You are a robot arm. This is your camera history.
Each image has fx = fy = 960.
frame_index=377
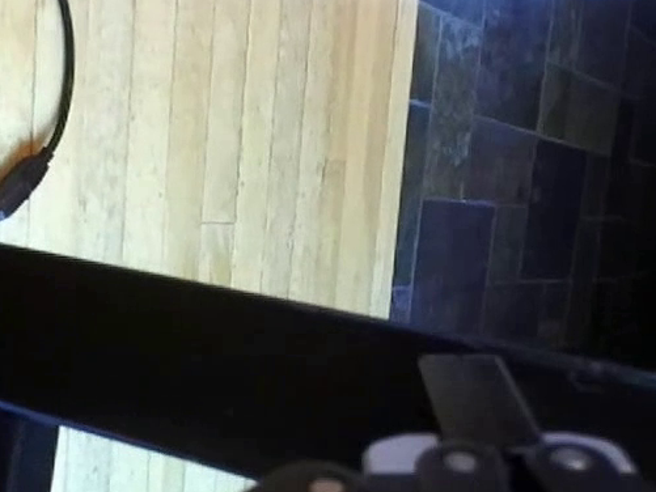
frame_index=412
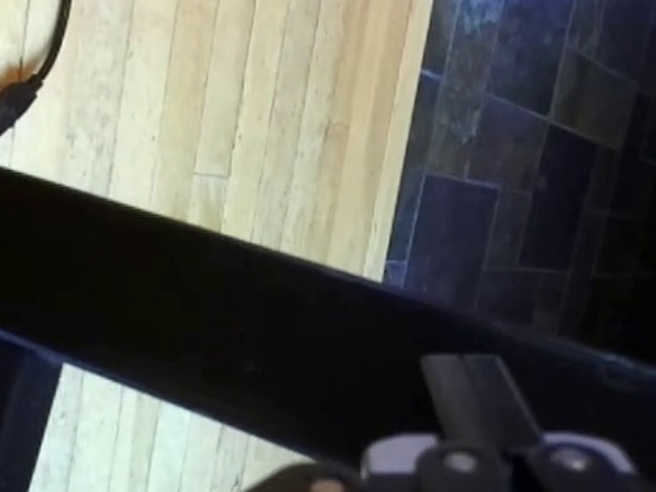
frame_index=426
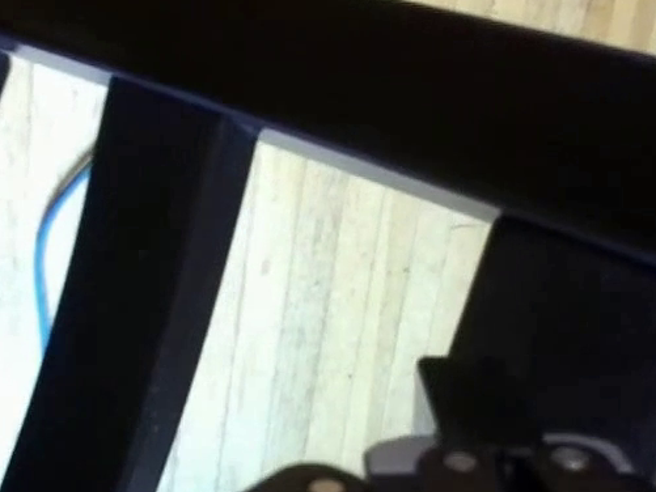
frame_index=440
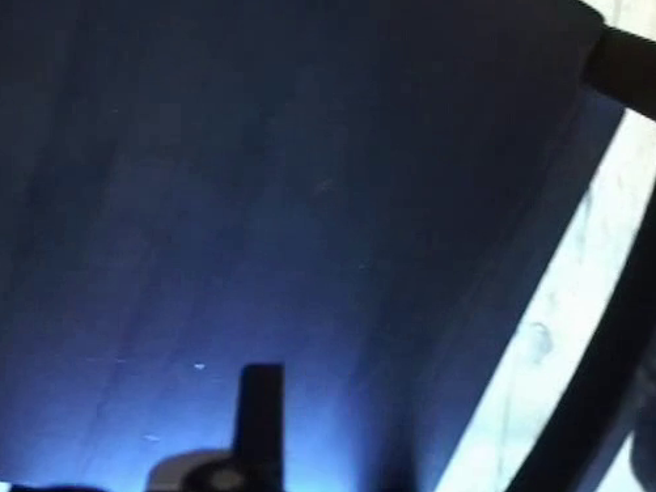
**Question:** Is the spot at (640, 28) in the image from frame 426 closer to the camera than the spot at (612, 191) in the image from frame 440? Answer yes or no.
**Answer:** no

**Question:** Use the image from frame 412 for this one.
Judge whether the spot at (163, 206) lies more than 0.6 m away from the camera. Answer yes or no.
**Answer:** yes

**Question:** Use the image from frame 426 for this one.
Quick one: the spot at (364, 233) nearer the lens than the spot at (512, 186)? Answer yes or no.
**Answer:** no

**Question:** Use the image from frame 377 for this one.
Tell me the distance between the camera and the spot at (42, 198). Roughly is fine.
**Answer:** approx. 0.9 m

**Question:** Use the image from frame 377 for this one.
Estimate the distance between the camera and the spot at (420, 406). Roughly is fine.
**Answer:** approx. 0.2 m

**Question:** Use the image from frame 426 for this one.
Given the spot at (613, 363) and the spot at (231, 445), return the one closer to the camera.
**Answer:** the spot at (613, 363)

